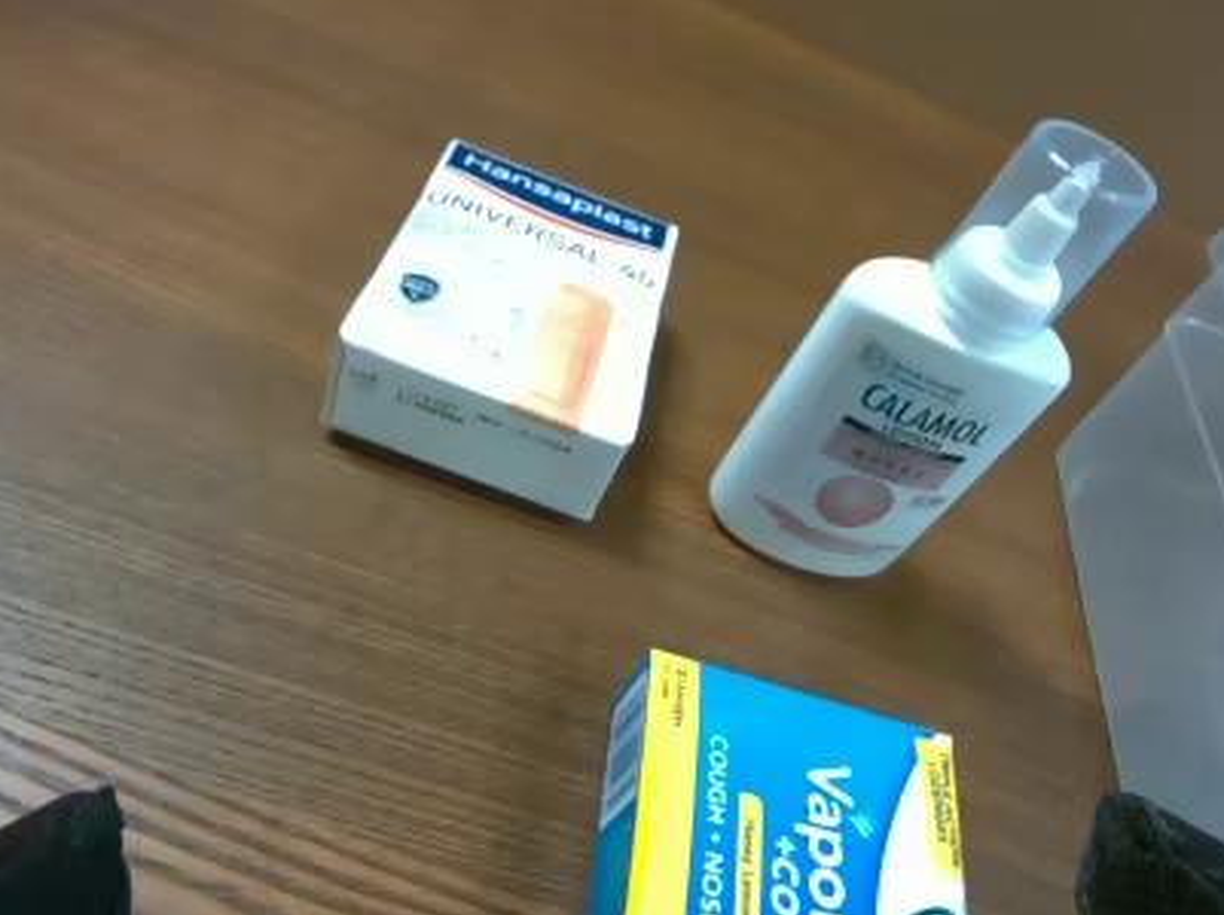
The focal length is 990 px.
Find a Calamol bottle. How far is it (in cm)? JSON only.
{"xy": [923, 379], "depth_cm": 23.9}
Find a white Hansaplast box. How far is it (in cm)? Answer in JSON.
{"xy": [496, 343], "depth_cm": 26.3}
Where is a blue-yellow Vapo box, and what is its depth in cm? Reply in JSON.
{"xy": [779, 886], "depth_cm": 20.3}
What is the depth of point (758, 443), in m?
0.280
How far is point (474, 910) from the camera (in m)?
0.210
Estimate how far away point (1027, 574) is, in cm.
33.8
